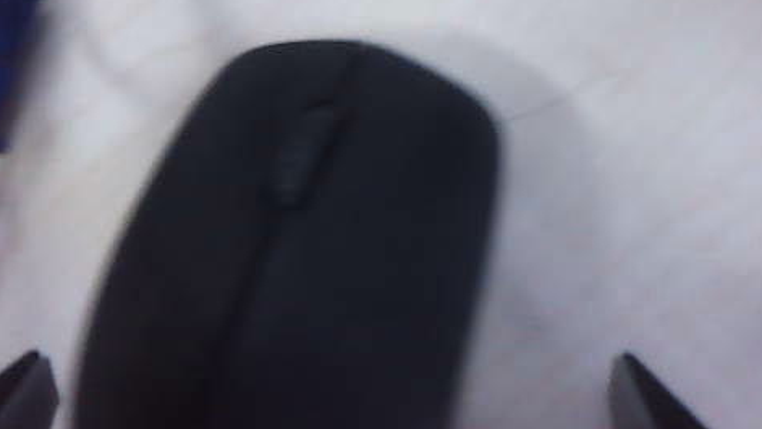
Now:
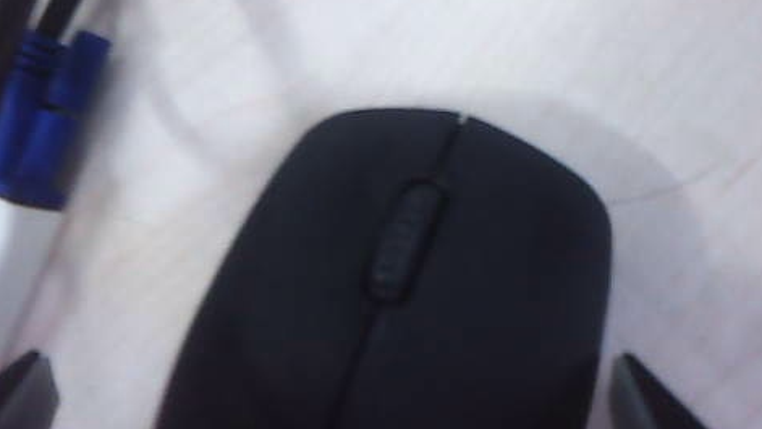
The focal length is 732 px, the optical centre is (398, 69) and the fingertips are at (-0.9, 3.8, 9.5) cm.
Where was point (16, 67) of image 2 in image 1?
out of view
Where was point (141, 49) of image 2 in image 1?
[73, 0]
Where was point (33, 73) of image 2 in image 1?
out of view
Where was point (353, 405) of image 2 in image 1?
[256, 303]
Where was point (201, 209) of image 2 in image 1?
[133, 145]
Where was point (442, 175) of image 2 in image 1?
[342, 96]
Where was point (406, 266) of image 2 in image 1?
[306, 177]
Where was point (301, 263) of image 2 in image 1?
[211, 179]
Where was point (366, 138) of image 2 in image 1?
[277, 67]
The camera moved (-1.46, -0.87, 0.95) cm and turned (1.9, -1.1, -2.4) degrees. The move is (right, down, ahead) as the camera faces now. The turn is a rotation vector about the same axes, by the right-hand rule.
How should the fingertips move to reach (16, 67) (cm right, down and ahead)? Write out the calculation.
Same point in image 1: out of view, so can't triangulate
Depth by eye ≈ 15.1 cm
Right of the camera = (x - centre x) * depth / focal length = (16 - 398) * 15.1 / 732 = -7.9 cm
Down from the camera = (y - centre y) * depth / focal length = (67 - 69) * 15.1 / 732 = 0.0 cm
Offset = (right, down, depth) - fingertips = (-7.9, 0.0, 15.1) - (-0.9, 3.8, 9.5) = (-7.0, -3.8, 5.6) cm
Is that point where the fingertips would close? no
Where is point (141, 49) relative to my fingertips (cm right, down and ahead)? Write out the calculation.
Same point in image 1: (73, 0)
Lens distortion: small
With the camera's turn undone = (73, 0) rotated by (-1.9, 1.1, 2.4) degrees = (93, 12)
Disparity in x = 93 - 141 = -48 px
Pixels from centre = 93 - 398 = -305 px
Depth = (focal length * move right - pixels from centre * move ahead) / disparity = (732 * (-1.46) - (-305) * 0.95) / (-48) = (-1068.72 - (-289.75)) / (-48) = -778.97 / (-48) = 16.2 cm
Right of the camera = (x - centre x) * depth / focal length = (141 - 398) * 16.2 / 732 = -5.7 cm
Down from the camera = (y - centre y) * depth / focal length = (49 - 69) * 16.2 / 732 = -0.4 cm
Offset = (right, down, depth) - fingertips = (-5.7, -0.4, 16.2) - (-0.9, 3.8, 9.5) = (-4.8, -4.2, 6.7) cm
Is that point where the fingertips would close? no
